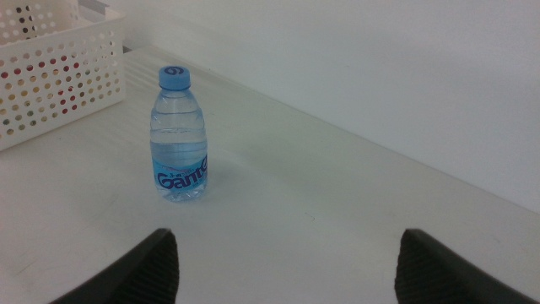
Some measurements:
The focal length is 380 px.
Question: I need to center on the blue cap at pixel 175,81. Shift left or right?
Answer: Left.

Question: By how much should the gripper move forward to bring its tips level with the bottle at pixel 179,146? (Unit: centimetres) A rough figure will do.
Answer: 29 cm.

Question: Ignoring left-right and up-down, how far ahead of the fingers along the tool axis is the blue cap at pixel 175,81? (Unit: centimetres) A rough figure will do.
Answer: 28 cm.

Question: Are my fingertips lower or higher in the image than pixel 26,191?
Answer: Lower.

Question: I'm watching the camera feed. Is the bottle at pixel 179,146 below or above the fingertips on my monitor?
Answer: Above.

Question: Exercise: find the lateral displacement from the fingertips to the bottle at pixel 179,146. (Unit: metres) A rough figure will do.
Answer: Left by 0.11 m.

